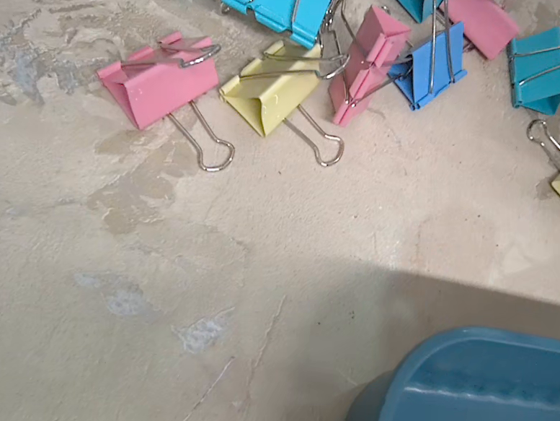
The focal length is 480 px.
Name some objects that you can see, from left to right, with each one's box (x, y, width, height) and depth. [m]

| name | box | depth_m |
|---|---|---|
| pink binder clip | [97, 32, 138, 140] | 0.224 |
| yellow binder clip | [220, 40, 128, 127] | 0.245 |
| pink binder clip | [329, 3, 82, 123] | 0.232 |

